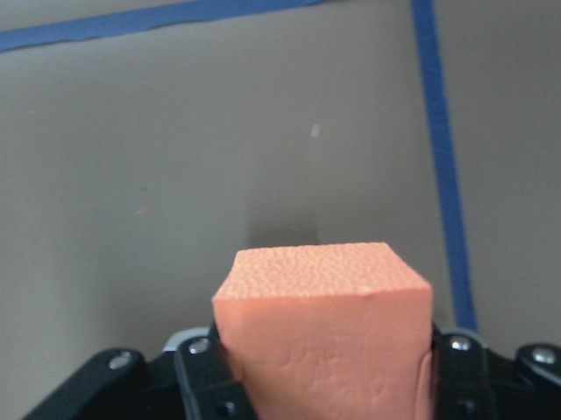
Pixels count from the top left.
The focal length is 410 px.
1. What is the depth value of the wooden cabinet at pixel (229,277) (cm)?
can't see any wooden cabinet
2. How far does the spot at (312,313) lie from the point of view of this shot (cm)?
11.1 cm
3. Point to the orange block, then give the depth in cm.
(324,332), 11.2 cm
